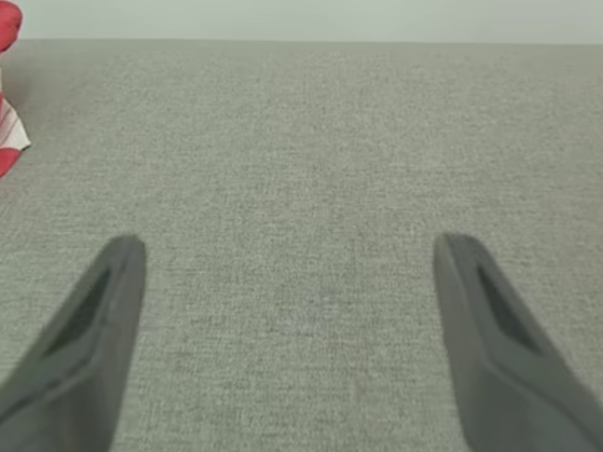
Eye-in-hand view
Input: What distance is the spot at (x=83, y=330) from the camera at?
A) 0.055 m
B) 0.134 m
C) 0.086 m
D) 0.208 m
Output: C
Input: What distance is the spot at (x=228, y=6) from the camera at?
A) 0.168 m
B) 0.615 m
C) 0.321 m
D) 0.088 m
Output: B
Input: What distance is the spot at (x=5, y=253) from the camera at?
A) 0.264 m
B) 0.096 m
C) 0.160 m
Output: A
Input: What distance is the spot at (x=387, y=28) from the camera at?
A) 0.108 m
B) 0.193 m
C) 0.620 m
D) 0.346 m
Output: C
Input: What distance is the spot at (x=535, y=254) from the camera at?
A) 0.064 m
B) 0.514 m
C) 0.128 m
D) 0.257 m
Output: D
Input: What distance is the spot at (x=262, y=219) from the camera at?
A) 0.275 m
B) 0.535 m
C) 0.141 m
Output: A
